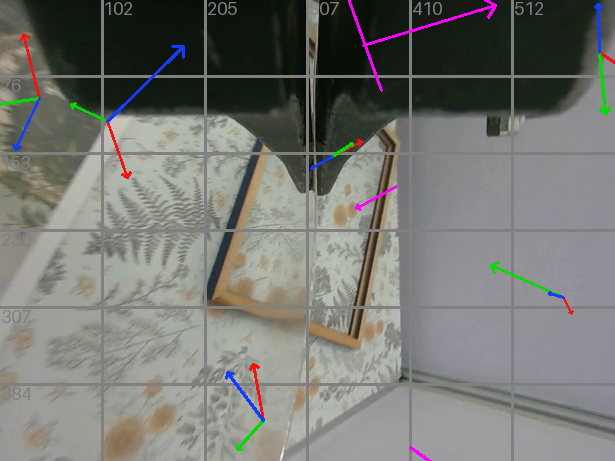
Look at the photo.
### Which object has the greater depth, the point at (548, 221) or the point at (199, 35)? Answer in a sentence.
In terms of distance to the camera, between the point at (548, 221) and the point at (199, 35) the larger belongs to the point at (548, 221).

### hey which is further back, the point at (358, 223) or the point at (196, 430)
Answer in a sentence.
Between the point at (358, 223) and the point at (196, 430), the greater distance from the camera belongs to the point at (358, 223).

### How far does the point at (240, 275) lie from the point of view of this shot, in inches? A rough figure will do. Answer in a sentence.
The point at (240, 275) lies at roughly 19 inches from the camera.

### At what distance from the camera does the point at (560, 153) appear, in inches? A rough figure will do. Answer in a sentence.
The distance from the camera to the point at (560, 153) is 27 inches.

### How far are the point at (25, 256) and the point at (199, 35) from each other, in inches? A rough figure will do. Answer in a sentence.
In the real scene, the point at (25, 256) and the point at (199, 35) are separated by 14 inches, point to point.

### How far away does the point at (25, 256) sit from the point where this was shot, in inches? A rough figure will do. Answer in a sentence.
The point at (25, 256) appears at a camera distance of 12 inches.

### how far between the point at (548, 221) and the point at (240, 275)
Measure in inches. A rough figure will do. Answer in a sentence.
The real-world distance between the point at (548, 221) and the point at (240, 275) is approximately 23 inches.

